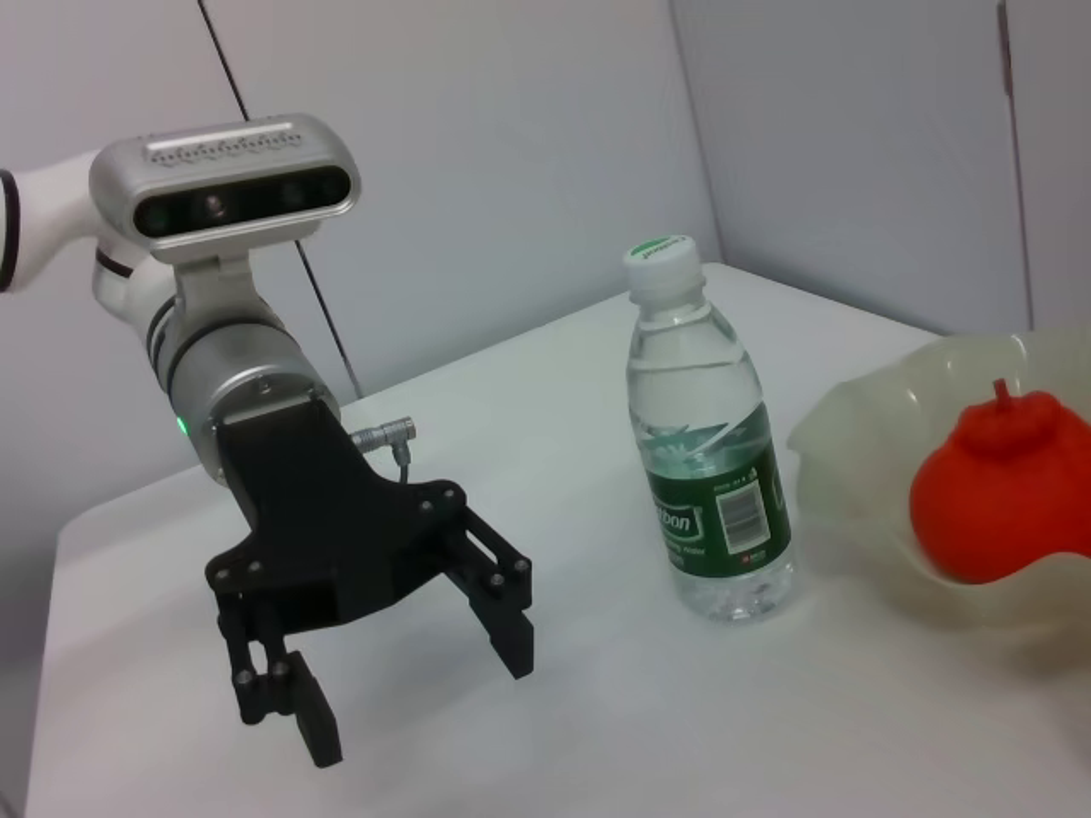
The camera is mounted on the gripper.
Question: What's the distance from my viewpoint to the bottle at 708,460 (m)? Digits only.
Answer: 0.446

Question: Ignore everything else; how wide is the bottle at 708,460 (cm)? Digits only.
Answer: 6.0

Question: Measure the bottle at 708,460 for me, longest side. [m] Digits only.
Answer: 0.182

